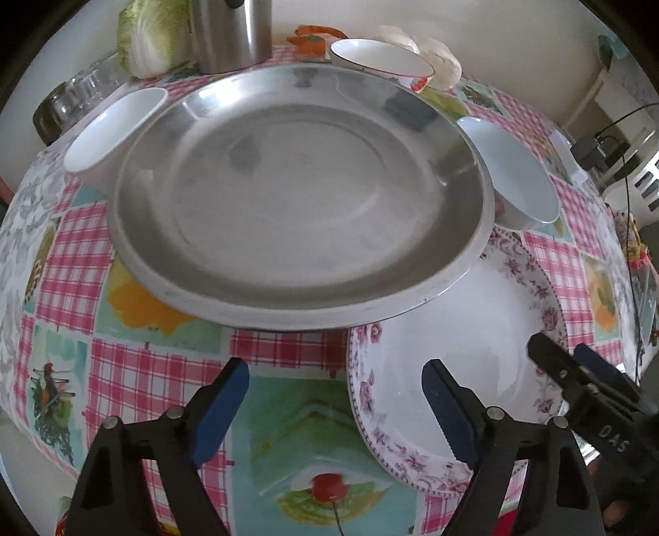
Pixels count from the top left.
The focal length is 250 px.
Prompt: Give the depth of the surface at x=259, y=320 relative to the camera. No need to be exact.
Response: It's about 8 cm away.

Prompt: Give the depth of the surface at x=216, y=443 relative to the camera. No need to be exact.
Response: It's about 7 cm away.

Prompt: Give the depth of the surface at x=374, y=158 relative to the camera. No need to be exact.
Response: It's about 16 cm away.

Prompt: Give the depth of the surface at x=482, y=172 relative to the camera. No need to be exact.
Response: It's about 13 cm away.

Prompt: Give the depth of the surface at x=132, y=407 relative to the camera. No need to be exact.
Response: It's about 11 cm away.

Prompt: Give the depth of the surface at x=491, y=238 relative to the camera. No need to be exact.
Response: It's about 16 cm away.

